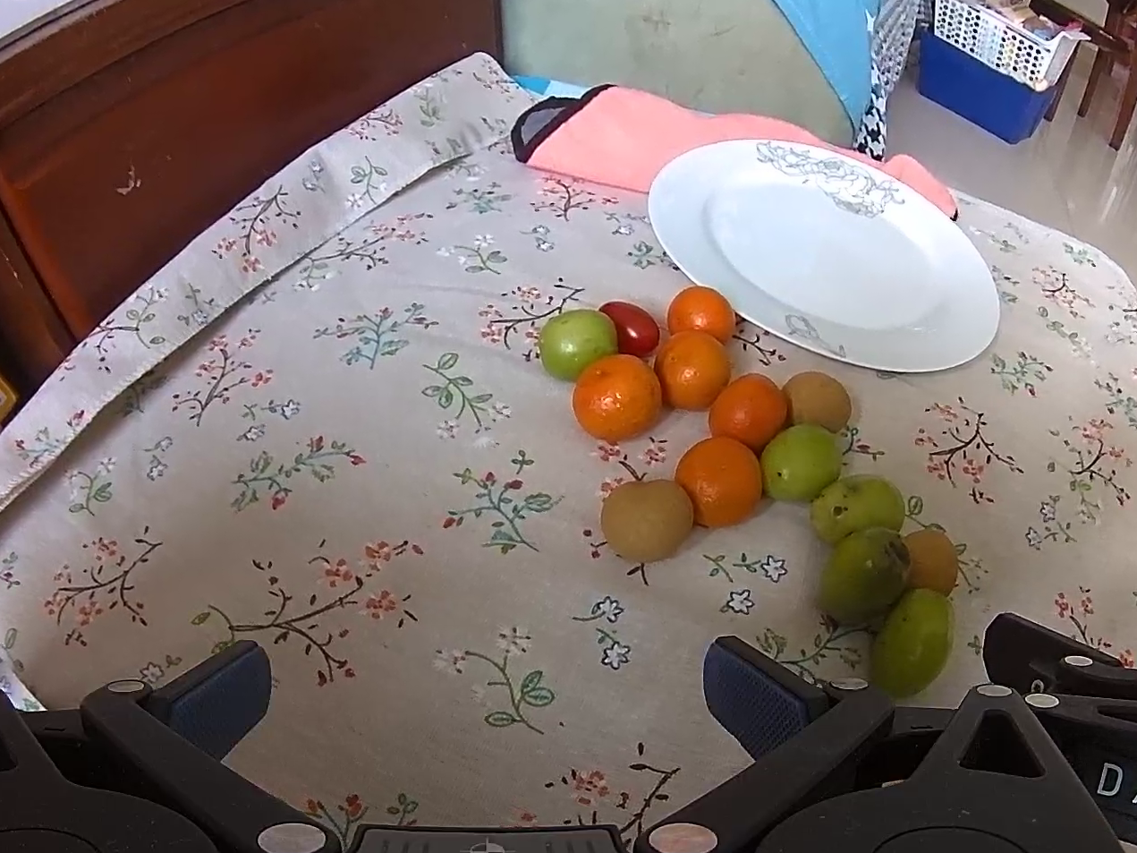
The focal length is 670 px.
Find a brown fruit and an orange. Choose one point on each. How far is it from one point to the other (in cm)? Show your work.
Brown fruit: pixel (645, 514), depth ≈ 21.2 cm
Orange: pixel (719, 469), depth ≈ 21.8 cm
Difference across the image ≈ 3.1 cm
Depth difference = 21.8 − 21.2 = 0.6 cm
Total distance = √(difference across the image² + depth difference²) = √(3.1² + 0.6²) = 3.2 cm
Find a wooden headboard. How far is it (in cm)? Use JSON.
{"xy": [78, 154], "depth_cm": 25.1}
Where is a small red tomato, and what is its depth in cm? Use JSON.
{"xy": [640, 332], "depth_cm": 27.3}
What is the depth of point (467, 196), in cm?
38.1
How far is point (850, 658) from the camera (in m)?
0.196
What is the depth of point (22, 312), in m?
0.295
